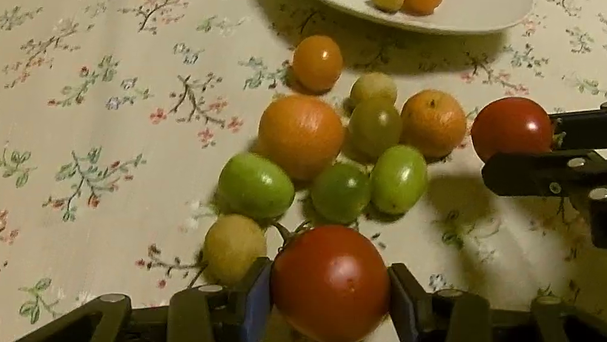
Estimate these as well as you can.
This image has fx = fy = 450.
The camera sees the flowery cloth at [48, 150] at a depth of 213 mm.
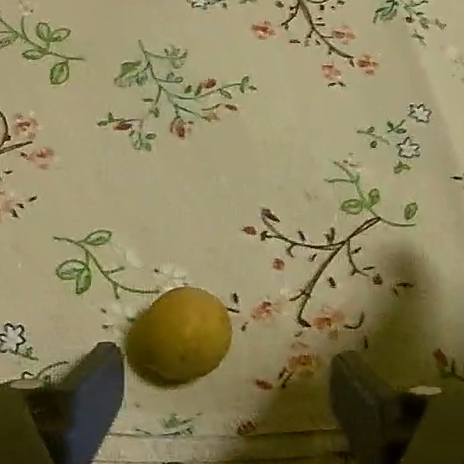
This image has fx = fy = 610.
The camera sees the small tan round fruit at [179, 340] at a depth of 157 mm.
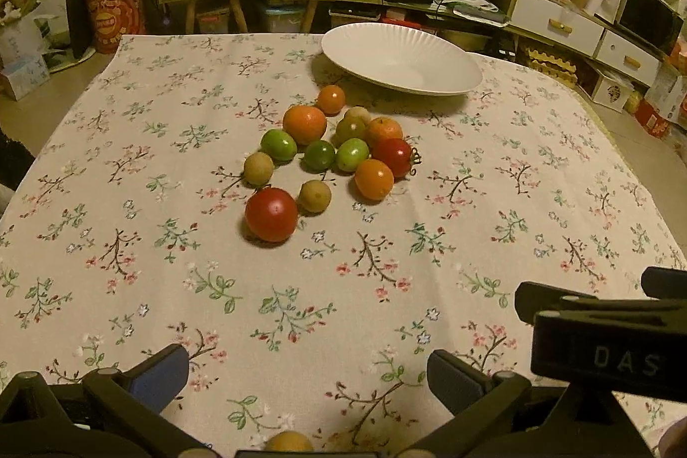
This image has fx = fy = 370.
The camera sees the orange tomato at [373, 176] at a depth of 293 mm.
